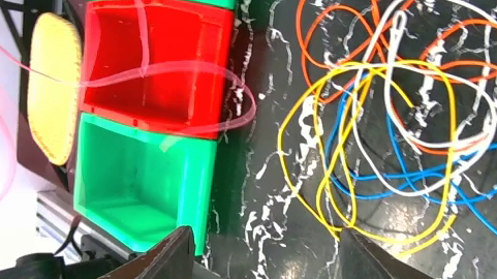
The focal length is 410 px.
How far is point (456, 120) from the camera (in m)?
0.272
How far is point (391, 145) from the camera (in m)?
0.304
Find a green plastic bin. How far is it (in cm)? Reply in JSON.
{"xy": [144, 182], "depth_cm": 52.1}
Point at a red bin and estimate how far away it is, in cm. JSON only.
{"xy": [178, 101], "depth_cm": 46.5}
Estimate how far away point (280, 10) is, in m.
0.365
